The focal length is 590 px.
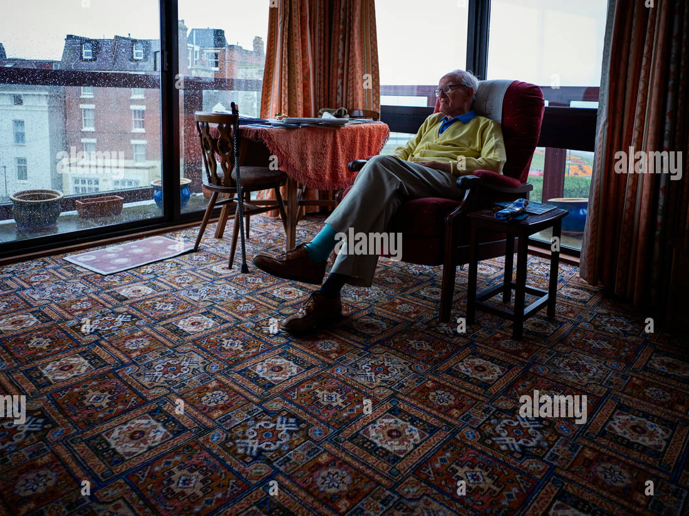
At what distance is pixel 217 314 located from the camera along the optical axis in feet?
8.67

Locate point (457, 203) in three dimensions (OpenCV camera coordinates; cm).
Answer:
(50, -24, 258)

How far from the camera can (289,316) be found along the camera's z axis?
2604mm

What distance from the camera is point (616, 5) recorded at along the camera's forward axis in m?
2.78

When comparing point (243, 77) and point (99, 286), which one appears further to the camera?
point (243, 77)

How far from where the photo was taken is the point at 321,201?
3.80 meters

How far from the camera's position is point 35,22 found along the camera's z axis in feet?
11.0

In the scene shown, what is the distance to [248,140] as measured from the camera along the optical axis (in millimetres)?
3432

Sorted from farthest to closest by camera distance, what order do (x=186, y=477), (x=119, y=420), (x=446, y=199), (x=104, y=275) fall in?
(x=104, y=275) → (x=446, y=199) → (x=119, y=420) → (x=186, y=477)

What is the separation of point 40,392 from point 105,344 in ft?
1.31

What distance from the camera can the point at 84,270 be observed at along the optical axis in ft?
10.6

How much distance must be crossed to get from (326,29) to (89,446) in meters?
3.79

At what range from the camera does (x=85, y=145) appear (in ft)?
12.3

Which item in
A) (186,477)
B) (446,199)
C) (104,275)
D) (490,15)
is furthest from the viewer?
(490,15)

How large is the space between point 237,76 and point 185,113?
0.54m

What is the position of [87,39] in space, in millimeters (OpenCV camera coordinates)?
(-1546, -1315, 3629)

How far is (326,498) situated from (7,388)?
120 cm

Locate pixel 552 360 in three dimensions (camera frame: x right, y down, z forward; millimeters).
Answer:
(796, 394, 2203)

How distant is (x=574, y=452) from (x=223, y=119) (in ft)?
7.59

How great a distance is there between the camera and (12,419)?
1.77m

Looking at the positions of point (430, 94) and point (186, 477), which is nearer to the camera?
point (186, 477)

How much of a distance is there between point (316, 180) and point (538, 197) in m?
1.60

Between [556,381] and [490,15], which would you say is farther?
[490,15]
